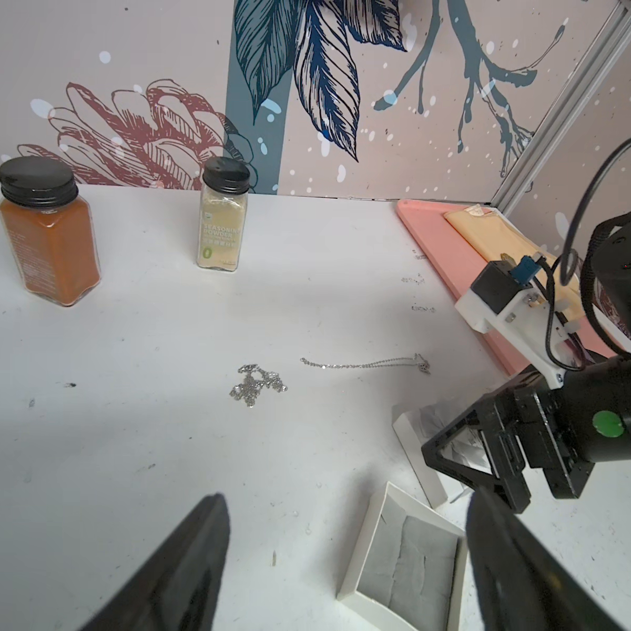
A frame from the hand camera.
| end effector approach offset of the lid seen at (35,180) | 19 cm. |
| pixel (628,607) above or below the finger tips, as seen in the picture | Below. |
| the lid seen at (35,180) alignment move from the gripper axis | 22 cm left, 5 cm up. |
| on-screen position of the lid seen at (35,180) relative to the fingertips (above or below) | Above. |
